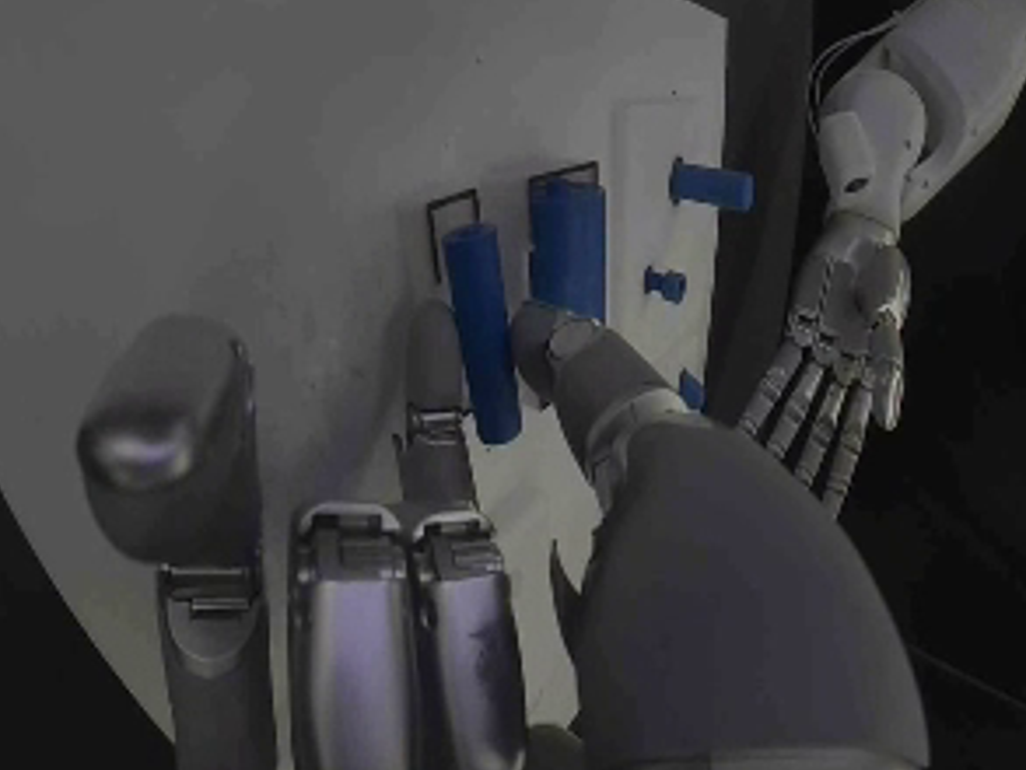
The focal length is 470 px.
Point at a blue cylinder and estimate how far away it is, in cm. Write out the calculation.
Pixel: (565, 215)
Endpoints: (530, 248), (604, 248)
Size in pixels = 604 - 530 = 74 px
True size ≈ 2.6 cm
Distance = focal length · true size / size in pixels = 470 · 2.6 / 74 = 16.5 cm
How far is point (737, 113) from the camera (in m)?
0.332
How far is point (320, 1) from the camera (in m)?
0.097
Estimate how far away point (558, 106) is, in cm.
17.4
